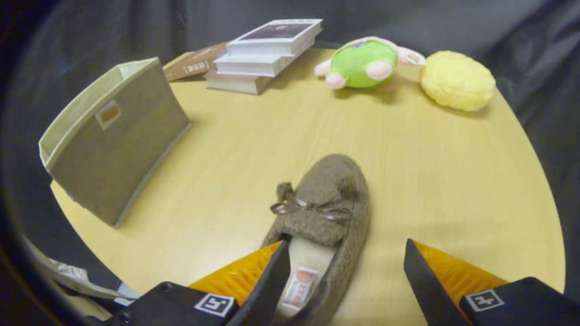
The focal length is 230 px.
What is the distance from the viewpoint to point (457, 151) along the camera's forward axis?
0.300 m

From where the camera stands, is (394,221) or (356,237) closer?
(356,237)

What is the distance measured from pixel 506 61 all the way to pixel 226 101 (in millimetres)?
813

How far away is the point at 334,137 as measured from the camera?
1.220ft

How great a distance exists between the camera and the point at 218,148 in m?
0.399

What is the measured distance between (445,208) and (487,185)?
0.093 m

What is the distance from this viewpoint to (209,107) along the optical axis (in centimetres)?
48.1

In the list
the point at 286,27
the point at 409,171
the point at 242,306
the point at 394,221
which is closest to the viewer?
the point at 242,306

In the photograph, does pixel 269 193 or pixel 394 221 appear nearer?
pixel 394 221

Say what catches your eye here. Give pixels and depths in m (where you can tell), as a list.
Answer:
- brown fuzzy slipper (323, 213): 0.200 m
- beige fabric storage box (118, 139)
- green plush toy (362, 64): 0.379 m
- yellow round cushion (457, 80): 0.312 m

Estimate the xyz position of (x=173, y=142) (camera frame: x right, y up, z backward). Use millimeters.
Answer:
(-234, 43, -417)

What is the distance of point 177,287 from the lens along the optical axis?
3.28 inches

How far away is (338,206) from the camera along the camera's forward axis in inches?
8.18

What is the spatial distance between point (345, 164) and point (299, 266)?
0.136 meters

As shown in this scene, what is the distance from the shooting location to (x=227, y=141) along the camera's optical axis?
1.335 feet

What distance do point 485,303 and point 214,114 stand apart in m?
0.503

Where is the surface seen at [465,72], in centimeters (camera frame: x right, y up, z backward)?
(30.8, 19.6, -30.4)

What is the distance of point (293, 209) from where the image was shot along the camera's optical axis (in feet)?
0.672
